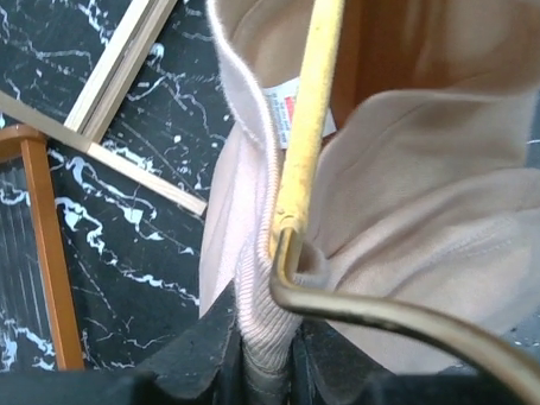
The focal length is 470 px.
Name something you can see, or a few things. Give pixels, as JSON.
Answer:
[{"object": "hanger", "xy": [312, 126]}]

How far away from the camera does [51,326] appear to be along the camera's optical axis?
1.280 feet

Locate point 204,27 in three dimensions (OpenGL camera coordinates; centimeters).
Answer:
(-6.1, 16.2, -44.5)

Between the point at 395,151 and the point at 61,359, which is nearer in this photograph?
the point at 395,151

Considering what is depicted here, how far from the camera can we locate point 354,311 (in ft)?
0.233

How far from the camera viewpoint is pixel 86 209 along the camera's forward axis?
43.5 cm

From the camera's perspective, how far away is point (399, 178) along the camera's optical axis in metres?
0.190

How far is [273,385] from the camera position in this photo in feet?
0.338

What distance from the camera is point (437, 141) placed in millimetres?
195

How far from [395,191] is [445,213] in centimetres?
2.2

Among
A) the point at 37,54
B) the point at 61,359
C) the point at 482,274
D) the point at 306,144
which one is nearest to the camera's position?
the point at 306,144

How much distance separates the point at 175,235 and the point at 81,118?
12.7 cm

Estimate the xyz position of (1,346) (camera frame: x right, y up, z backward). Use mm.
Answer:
(-251, -134, -425)

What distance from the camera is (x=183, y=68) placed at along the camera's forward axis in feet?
1.449

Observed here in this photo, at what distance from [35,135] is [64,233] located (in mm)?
92

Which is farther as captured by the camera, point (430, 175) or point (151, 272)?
point (151, 272)

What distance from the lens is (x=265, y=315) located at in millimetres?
98

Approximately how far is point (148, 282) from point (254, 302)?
0.331 m
